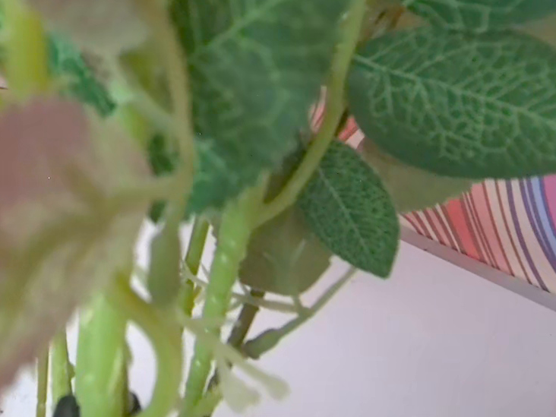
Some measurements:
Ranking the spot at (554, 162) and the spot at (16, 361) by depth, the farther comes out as the spot at (554, 162).
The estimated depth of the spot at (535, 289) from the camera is 61.5 cm.
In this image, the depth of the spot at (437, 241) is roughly 64.8 cm.
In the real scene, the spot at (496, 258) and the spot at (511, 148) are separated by 54.9 cm, point to point.
